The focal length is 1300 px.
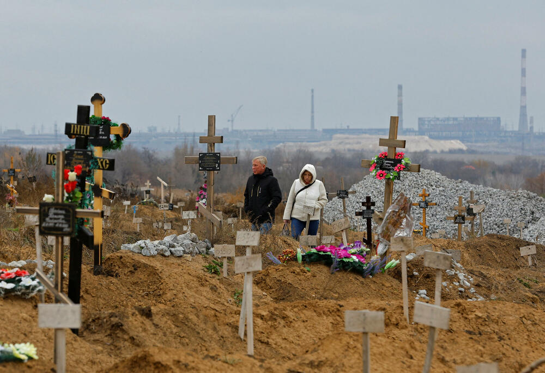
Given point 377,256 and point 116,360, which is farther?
point 377,256

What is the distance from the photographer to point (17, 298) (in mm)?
11055

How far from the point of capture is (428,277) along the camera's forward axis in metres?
17.6

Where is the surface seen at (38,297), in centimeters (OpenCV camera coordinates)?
(-204, 97, 1130)

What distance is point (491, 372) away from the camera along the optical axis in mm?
6582

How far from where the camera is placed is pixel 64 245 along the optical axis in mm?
17437

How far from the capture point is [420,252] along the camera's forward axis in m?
13.6

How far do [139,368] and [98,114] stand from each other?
23.1ft

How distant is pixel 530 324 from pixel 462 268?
17.4ft

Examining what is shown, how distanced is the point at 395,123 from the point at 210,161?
9.81 feet

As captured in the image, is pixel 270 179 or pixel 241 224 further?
pixel 241 224

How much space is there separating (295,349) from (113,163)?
273cm

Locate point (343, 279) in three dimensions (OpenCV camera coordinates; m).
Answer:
(0.88, 1.16, 16.12)

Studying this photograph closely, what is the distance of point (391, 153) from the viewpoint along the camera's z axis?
793 inches

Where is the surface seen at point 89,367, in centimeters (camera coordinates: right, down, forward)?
(-128, 127, 910)

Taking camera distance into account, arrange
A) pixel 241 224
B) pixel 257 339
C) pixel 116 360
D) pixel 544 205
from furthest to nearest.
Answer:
1. pixel 544 205
2. pixel 241 224
3. pixel 257 339
4. pixel 116 360

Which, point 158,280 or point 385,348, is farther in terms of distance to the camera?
point 158,280

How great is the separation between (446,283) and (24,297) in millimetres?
7722

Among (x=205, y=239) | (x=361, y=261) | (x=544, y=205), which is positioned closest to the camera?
(x=361, y=261)

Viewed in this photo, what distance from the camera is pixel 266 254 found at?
711 inches

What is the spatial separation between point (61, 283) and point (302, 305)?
4.04 m

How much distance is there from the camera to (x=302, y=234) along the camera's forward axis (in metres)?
20.1

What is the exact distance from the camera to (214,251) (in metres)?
16.2
